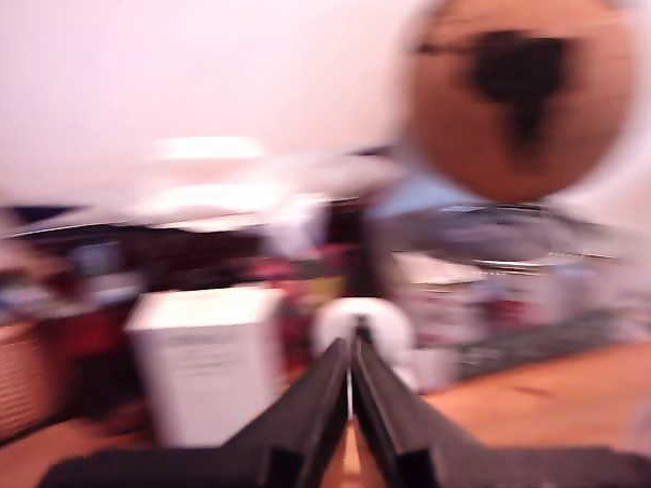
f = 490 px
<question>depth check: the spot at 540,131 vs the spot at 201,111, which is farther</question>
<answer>The spot at 201,111.</answer>
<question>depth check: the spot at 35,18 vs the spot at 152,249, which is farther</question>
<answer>The spot at 35,18.</answer>
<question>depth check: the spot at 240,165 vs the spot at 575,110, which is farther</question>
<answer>The spot at 240,165.</answer>
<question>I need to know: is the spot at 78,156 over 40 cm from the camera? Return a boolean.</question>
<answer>True</answer>
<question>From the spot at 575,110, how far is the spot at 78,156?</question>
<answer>54.2 cm.</answer>
